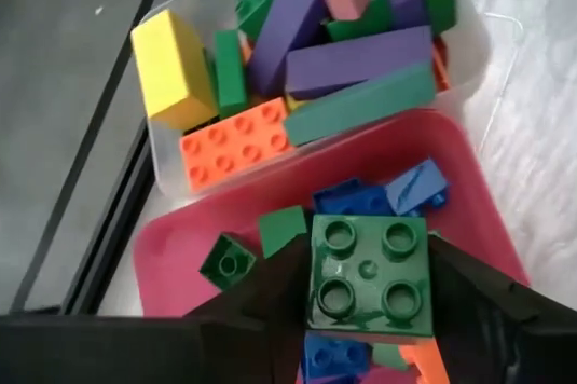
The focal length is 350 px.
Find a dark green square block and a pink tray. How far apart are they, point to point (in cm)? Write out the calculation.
Dark green square block: at (369, 278), depth ~ 9.3 cm
Pink tray: at (169, 255), depth ~ 21.3 cm
Gap in the image plane ~ 10.7 cm
Depth gap = 21.3 - 9.3 = 12.0 cm
Total distance = sqrt(gap in the image plane**2 + depth gap**2) = sqrt(10.7**2 + 12.0**2) = 16.1 cm
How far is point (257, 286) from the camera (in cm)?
7.2
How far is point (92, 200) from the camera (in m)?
1.484
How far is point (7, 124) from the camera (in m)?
1.726
